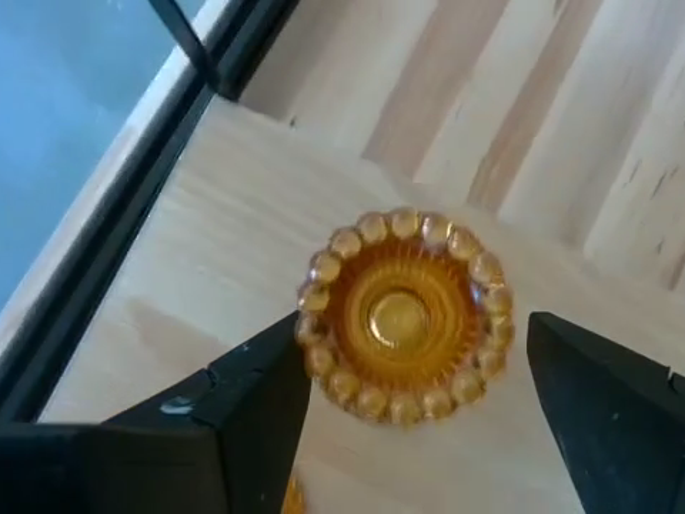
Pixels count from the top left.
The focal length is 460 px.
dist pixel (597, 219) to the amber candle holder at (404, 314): 6.1 in
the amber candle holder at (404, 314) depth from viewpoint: 3.7 in
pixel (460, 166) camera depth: 8.5 in
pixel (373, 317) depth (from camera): 3.7 in
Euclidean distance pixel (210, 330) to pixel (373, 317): 3.6 in
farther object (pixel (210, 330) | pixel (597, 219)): pixel (597, 219)
